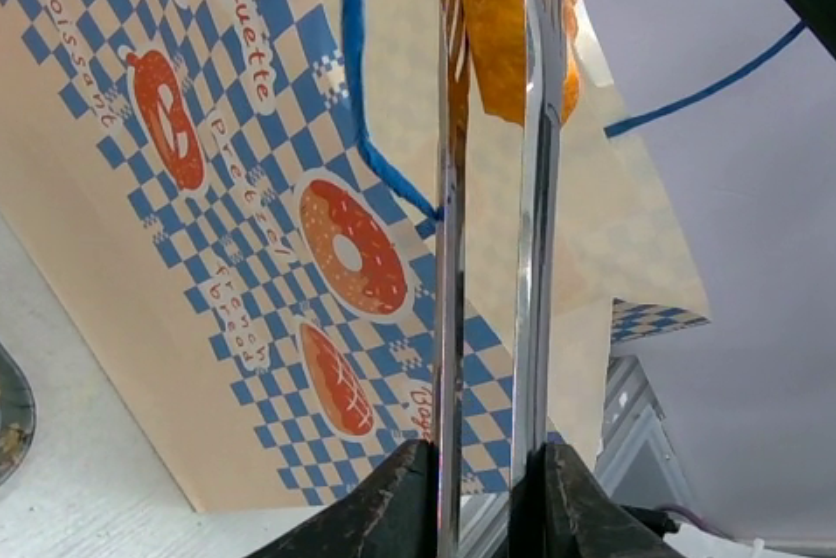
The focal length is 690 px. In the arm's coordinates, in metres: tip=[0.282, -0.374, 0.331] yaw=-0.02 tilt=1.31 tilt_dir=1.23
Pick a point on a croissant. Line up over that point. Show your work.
Croissant: pixel (494, 60)
Spot straight below the gripper: (38, 521)
Offset right in the image ≈ -0.033 m (measured parallel to the ground, though from here the point appears right of the landing spot)
Offset up in the image ≈ 0.064 m
Image right, in the arm's axes = (cos(yaw), sin(yaw)) = (cos(-0.02), sin(-0.02)) = (1.000, -0.020)
Image up, in the arm's axes = (-sin(yaw), cos(yaw)) = (0.020, 1.000)
Move = offset right * image right + offset up * image up = -0.033 * (1.000, -0.020) + 0.064 * (0.020, 1.000) = (-0.032, 0.065) m
New position = tip + move = (0.282, -0.374) + (-0.032, 0.065) = (0.250, -0.309) m
Length of the move = sqrt((-0.032)^2 + 0.065^2) = 0.072 m
Lined up already (within 0.02 m)? 0.072 >= 0.02, so no
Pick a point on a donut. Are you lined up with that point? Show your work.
Donut: pixel (357, 259)
Spot straight below the gripper: (38, 521)
Offset right in the image ≈ 0.024 m
Offset up in the image ≈ 0.084 m
Image right, in the arm's axes = (cos(yaw), sin(yaw)) = (cos(-0.02), sin(-0.02)) = (1.000, -0.020)
Image up, in the arm's axes = (-sin(yaw), cos(yaw)) = (0.020, 1.000)
Move = offset right * image right + offset up * image up = 0.024 * (1.000, -0.020) + 0.084 * (0.020, 1.000) = (0.026, 0.084) m
New position = tip + move = (0.282, -0.374) + (0.026, 0.084) = (0.308, -0.290) m
Length of the move = sqrt(0.026^2 + 0.084^2) = 0.088 m
Lined up (within 0.02 m)? 0.088 >= 0.02, so no
